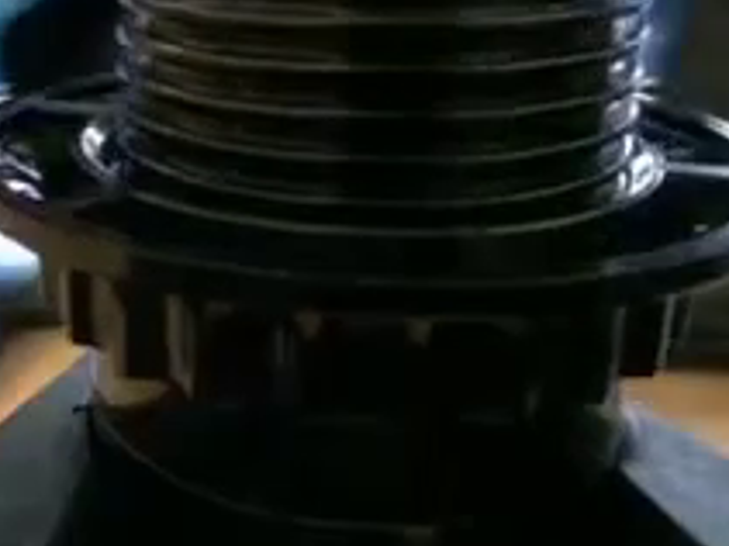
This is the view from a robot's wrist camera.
closest to cam between the spot at (x=440, y=22) and the spot at (x=46, y=336)? Reply in plain English.

The spot at (x=440, y=22) is nearer the lens.

From where this photo was taken, how far away is the spot at (x=212, y=188)? Use centimetres. Reply in plain English.

Approximately 7.5 cm.

How far off is the spot at (x=264, y=281) from whoever took this picture? Use centimetres. Reply in plain English.

Roughly 6.9 cm from the viewpoint.

In this picture, how far from the camera is the spot at (x=177, y=361)? Use centimetres. Reply in plain English.

The spot at (x=177, y=361) sits about 7.4 cm away.

What's the camera depth reading for the spot at (x=188, y=46)? Use centimetres. Reply in plain English.

Its depth is about 7.4 cm.

Please compute the straight-line distance between the spot at (x=440, y=22) and the spot at (x=188, y=46). Use centimetres. Reply in plain English.

The distance is about 1.7 cm.

